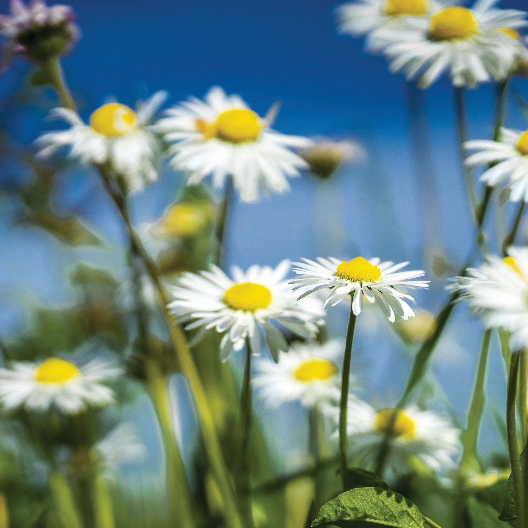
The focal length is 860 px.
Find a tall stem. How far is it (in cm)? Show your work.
Location: (345, 399)
Edges: (343, 488), (349, 307)
Apparent size = √((349 - 343)² + (488 - 307)²) = 181 px
True size ≈ 3.0 cm
Distance = focal length · true size / apparent size = 860 · 3.0 / 181 = 14.3 cm
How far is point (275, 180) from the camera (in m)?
0.194
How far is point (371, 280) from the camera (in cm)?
14.9
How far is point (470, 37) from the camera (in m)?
0.195
